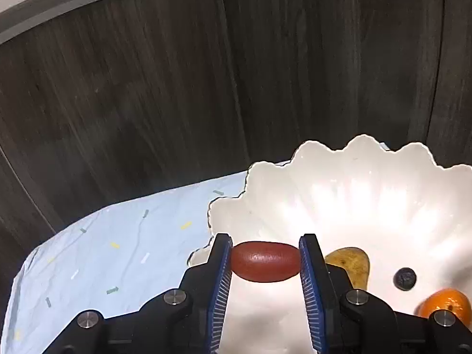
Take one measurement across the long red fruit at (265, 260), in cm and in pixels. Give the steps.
True size: about 1.6 cm
Endpoints: (265, 241), (265, 283)
Size in pixels = 283 - 241 = 42 px
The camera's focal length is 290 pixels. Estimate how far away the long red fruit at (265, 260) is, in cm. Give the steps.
Distance = focal length * true size / size in pixels = 290 * 1.6 / 42 = 11.0 cm
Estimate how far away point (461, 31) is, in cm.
26.7
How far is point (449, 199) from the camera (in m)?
0.258
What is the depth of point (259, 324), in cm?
21.5
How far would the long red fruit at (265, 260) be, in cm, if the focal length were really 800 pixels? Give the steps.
Distance = focal length * true size / size in pixels = 800 * 1.6 / 42 = 30.5 cm
